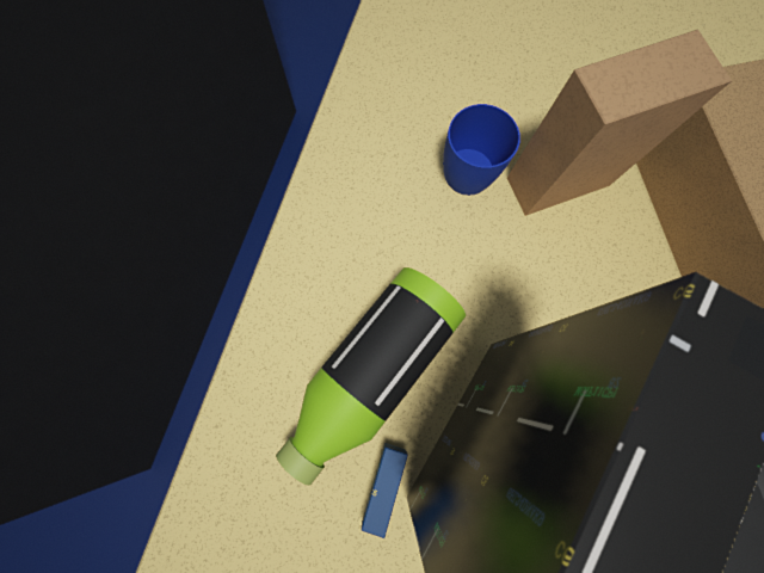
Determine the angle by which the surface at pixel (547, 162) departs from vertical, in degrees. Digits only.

0

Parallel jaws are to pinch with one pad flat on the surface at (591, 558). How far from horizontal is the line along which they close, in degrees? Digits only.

90

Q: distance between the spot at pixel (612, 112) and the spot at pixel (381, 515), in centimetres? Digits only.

27

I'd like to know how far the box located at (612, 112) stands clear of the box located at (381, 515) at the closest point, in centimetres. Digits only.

21

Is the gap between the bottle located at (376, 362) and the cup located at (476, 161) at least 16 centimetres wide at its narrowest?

no

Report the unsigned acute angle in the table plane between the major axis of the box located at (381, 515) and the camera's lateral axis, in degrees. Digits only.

73

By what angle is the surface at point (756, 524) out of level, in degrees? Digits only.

0

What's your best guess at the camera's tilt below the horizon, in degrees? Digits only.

77

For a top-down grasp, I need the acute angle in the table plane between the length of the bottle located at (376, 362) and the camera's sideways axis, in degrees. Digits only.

51

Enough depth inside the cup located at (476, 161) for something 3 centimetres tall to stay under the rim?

yes

